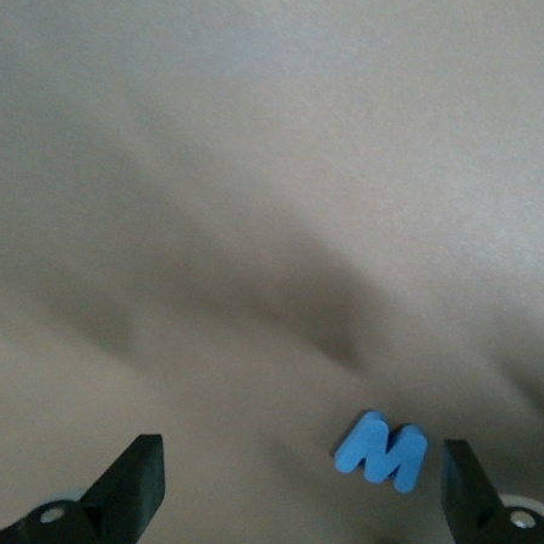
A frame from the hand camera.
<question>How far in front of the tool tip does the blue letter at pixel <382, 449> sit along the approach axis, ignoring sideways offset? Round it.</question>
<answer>5 centimeters more.</answer>
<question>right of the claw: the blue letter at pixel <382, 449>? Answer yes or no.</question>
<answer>Yes.</answer>
